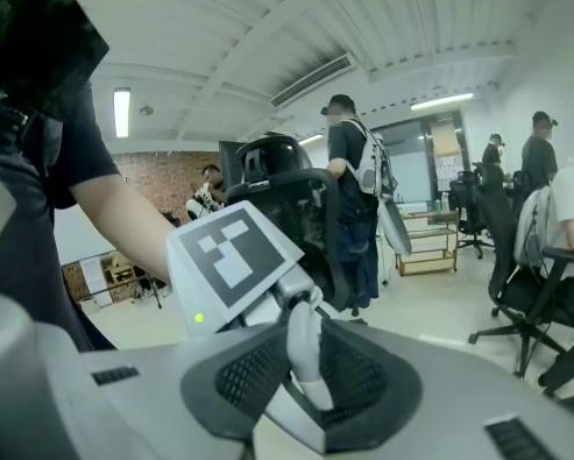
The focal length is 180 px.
(1) Quick check: how far is the spot at pixel <422, 313> from the spot at pixel <299, 203>, in meters? Number only.
Solution: 1.380
(2) Figure out whether the spot at pixel <403, 204> or the spot at pixel <220, 89> is nearer the camera.
Solution: spot at pixel <220, 89>
(3) Work out how far the spot at pixel <220, 89> is from the spot at pixel <403, 204>. Give it in meters. Number only.
Solution: 4.693
(4) Tell me the distance from the viewpoint to the spot at pixel <263, 96>. Give it in meters. Number only.
Solution: 2.693
(5) Given the spot at pixel <299, 203> and the spot at pixel <422, 313>, return the one farther from the camera.
Solution: spot at pixel <422, 313>
